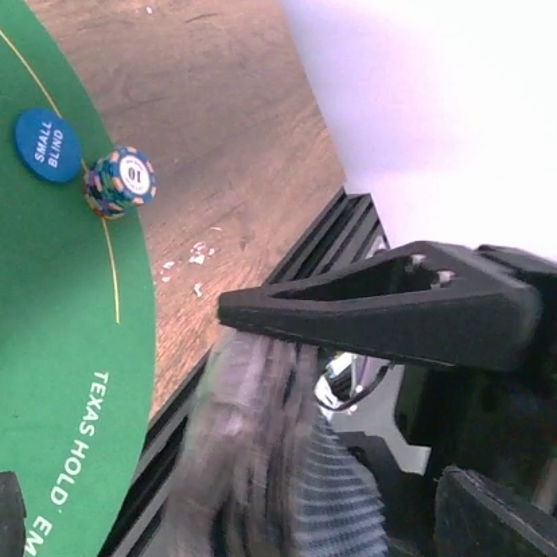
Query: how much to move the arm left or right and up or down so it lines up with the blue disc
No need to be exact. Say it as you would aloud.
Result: one hundred seventeen millimetres left, twenty-eight millimetres up
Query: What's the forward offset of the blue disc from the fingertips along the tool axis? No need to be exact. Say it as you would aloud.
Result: two hundred eighty-three millimetres
